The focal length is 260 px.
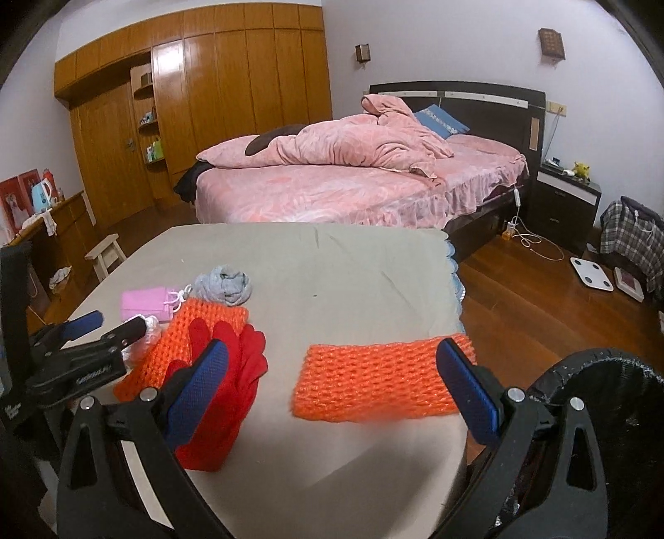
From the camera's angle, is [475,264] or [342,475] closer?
[342,475]

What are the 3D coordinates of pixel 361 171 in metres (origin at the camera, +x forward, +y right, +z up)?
(0.890, 0.107, 0.372)

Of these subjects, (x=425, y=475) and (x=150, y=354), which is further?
(x=150, y=354)

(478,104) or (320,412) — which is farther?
(478,104)

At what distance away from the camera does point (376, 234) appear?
0.38 m

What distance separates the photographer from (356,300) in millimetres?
260

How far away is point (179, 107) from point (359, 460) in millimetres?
3204

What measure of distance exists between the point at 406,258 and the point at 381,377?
18.6 centimetres

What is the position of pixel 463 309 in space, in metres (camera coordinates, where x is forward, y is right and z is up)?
(0.899, 0.513, -0.148)

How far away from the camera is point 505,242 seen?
1255 millimetres

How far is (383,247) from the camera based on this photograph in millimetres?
344

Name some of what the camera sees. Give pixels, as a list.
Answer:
- bin (601, 394)

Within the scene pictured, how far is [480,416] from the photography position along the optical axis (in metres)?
0.06

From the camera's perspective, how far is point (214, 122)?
233.8 centimetres

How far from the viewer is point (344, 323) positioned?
0.24 meters

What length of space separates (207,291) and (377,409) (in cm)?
19.8

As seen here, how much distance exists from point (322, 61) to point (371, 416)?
3.85 meters

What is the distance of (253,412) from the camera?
16.5cm
